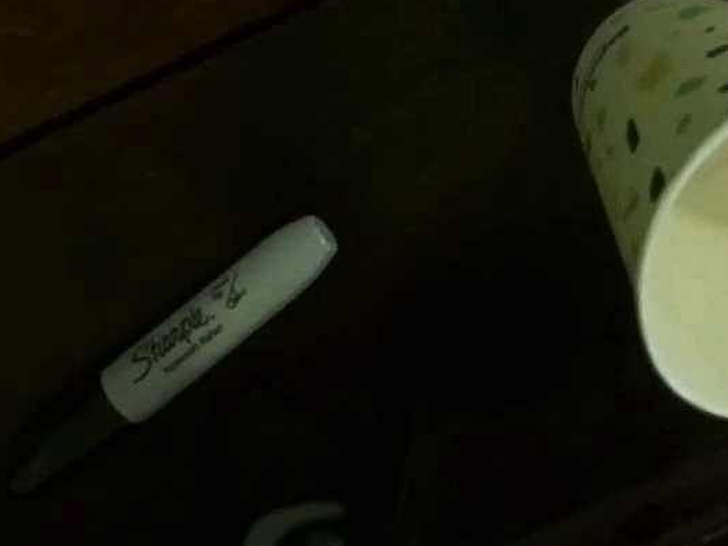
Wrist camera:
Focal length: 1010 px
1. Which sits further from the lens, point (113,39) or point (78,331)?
Point (78,331)
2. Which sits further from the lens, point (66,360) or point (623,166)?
Point (66,360)
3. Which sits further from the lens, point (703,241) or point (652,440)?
Point (652,440)
